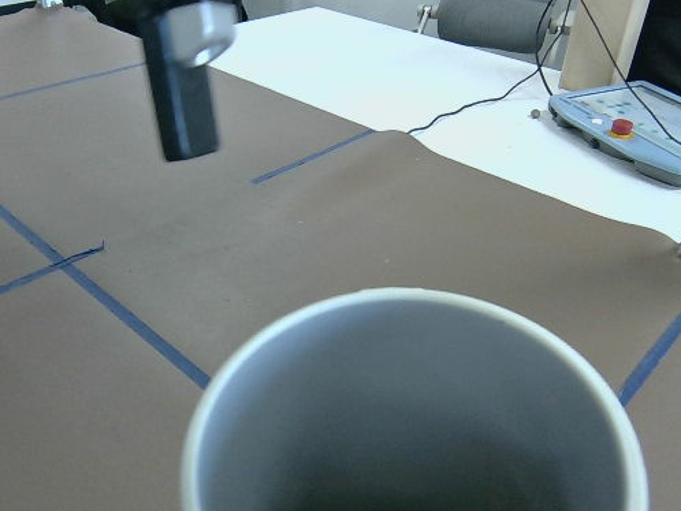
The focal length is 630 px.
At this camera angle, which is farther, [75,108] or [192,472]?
[75,108]

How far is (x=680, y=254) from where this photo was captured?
551 mm

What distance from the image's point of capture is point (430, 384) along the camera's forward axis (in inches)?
5.70

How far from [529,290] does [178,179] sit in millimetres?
369

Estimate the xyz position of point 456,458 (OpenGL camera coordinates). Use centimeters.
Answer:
(2.8, -4.9, -15.0)

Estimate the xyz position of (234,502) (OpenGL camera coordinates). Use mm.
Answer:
(-22, -51, -129)

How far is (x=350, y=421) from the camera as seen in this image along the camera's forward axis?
14.9 cm

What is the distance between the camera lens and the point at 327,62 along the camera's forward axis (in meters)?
1.30

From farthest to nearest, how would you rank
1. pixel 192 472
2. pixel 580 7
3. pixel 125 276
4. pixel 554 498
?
pixel 580 7, pixel 125 276, pixel 554 498, pixel 192 472

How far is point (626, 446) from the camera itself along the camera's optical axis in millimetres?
109

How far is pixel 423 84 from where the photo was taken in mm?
1217

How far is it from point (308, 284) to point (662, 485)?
281 mm

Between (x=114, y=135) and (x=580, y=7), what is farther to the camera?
(x=580, y=7)

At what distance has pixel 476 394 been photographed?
0.463 feet

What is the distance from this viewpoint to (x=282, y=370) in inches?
5.37

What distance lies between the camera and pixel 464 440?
0.483 ft

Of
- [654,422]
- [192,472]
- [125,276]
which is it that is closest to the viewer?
[192,472]

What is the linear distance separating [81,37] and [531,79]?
0.82 metres

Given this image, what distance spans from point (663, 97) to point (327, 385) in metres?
1.13

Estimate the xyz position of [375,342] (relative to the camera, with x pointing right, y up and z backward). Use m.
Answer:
(0.008, -0.019, -0.141)

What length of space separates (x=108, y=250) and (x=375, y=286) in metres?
0.23

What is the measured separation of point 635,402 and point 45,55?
955mm

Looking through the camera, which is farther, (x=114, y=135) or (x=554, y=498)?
(x=114, y=135)
